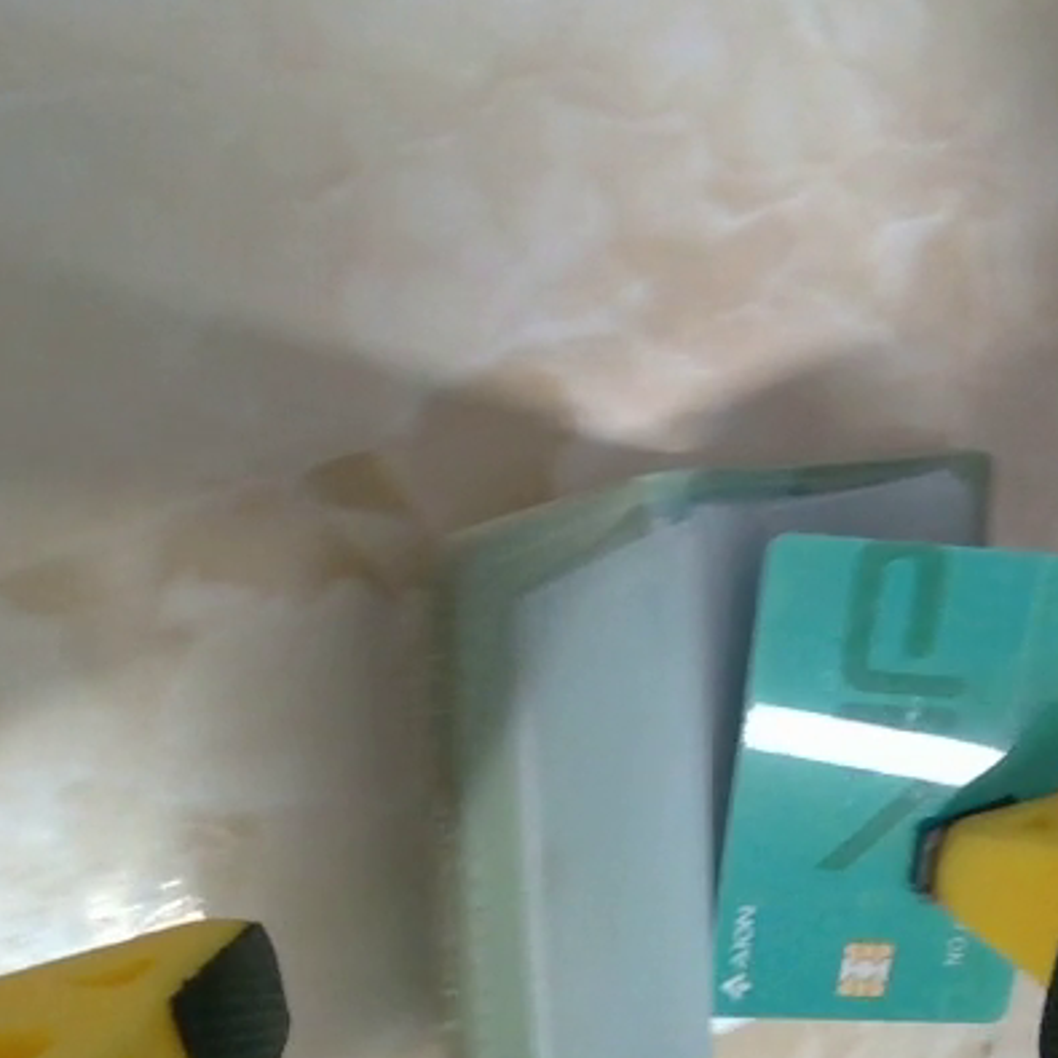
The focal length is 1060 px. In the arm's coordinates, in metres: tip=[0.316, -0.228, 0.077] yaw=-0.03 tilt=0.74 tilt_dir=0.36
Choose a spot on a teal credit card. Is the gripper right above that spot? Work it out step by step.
Teal credit card: at (922, 670)
Going straight down, the gripper lands at: (353, 775)
Gap right in the image ≈ 0.076 m
Gap up in the image ≈ 0.009 m
Image right, in the arm's axes = (cos(yaw), sin(yaw)) = (cos(-0.03), sin(-0.03)) = (1.000, -0.030)
Image up, in the arm's axes = (-sin(yaw), cos(yaw)) = (0.030, 1.000)
Move = gap right × image right + gap up × image up = 0.076 × (1.000, -0.030) + 0.009 × (0.030, 1.000) = (0.076, 0.007) m
Target = tip + move = (0.316, -0.228) + (0.076, 0.007) = (0.392, -0.221) m
Length of the move = √(0.076² + 0.007²) = 0.076 m
Lined up (within 0.02 m)? 0.076 ≥ 0.02, so no
